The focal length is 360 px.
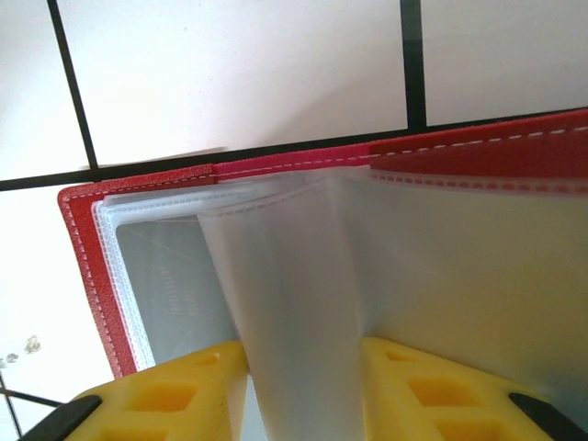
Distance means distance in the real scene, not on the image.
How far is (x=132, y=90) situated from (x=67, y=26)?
0.029 meters

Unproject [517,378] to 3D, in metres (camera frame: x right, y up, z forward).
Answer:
(0.046, -0.032, 0.074)

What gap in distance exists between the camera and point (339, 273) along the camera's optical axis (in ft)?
0.278

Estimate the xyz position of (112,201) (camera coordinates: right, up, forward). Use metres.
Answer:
(-0.049, 0.006, 0.097)

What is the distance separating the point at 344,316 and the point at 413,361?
0.061 feet

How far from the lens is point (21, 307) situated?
0.154 metres

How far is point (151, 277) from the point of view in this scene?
3.81 inches

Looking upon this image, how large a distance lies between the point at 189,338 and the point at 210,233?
0.033 meters

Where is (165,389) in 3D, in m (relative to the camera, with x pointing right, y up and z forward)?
(-0.025, -0.032, 0.071)

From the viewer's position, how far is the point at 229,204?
0.085 meters

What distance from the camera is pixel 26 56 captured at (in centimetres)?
11.5

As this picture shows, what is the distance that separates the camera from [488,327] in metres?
0.074

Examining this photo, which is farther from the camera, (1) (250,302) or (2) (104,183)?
(2) (104,183)

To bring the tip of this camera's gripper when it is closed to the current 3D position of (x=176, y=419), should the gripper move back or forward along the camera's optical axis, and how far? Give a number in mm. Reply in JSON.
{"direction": "back", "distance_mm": 36}

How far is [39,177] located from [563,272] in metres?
0.156

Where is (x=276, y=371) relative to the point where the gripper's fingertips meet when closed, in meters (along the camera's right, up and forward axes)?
(-0.007, -0.004, 0.000)

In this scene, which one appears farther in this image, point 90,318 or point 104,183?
point 90,318

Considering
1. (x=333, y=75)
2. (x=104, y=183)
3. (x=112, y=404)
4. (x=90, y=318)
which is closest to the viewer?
(x=112, y=404)

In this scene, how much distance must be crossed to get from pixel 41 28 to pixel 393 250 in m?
0.122

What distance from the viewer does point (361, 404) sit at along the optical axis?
0.092 meters

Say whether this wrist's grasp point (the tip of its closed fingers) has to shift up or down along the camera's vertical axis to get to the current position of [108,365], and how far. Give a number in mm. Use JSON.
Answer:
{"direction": "down", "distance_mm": 21}

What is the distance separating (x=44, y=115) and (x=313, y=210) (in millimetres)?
100

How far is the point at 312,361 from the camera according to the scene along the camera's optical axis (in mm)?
91

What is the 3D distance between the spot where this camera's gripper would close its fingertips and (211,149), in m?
0.060

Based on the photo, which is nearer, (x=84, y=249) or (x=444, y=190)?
(x=444, y=190)

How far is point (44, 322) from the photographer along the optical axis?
150mm

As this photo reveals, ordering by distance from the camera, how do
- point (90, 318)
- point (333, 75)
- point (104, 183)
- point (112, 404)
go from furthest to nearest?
point (90, 318)
point (104, 183)
point (333, 75)
point (112, 404)
